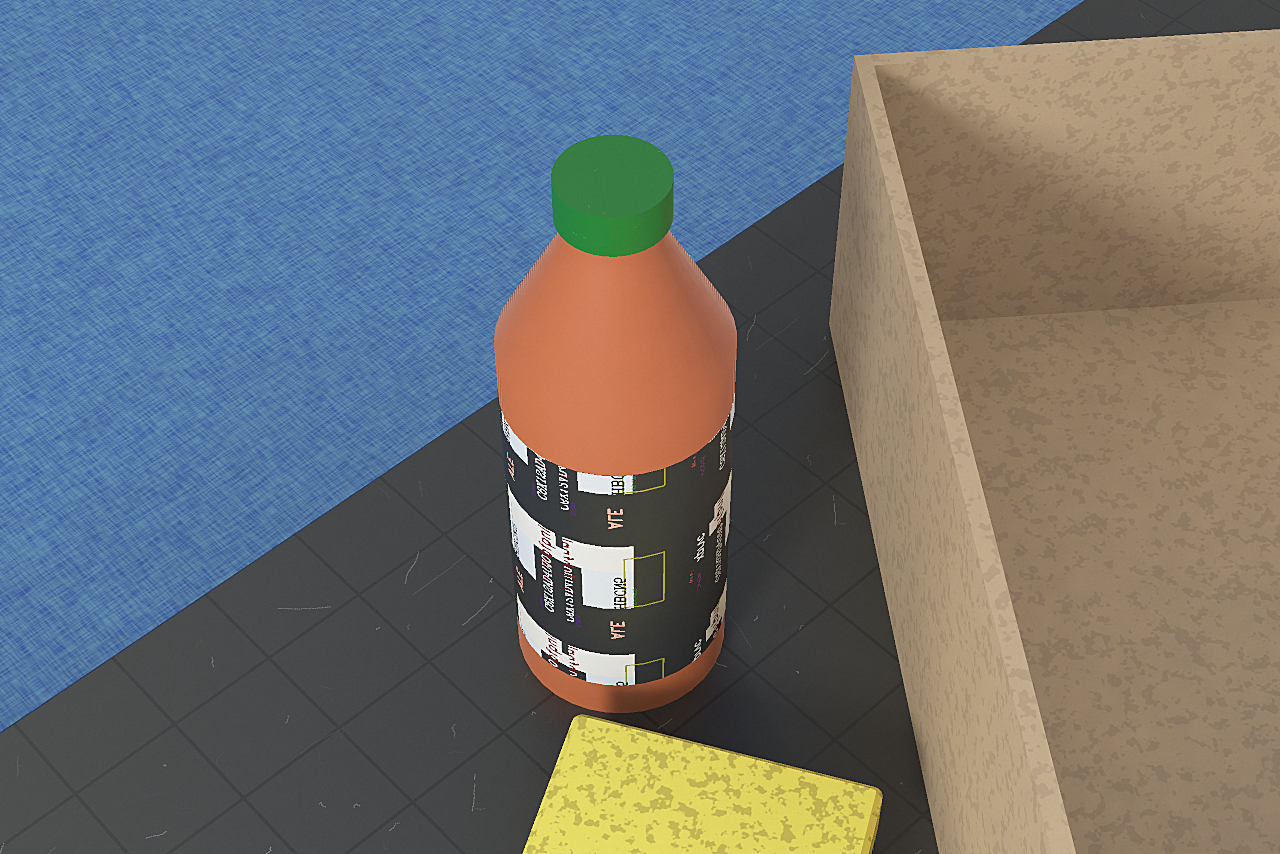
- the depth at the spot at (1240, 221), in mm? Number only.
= 703
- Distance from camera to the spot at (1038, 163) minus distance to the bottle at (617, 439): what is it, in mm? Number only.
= 146
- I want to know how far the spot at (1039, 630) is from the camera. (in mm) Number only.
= 640
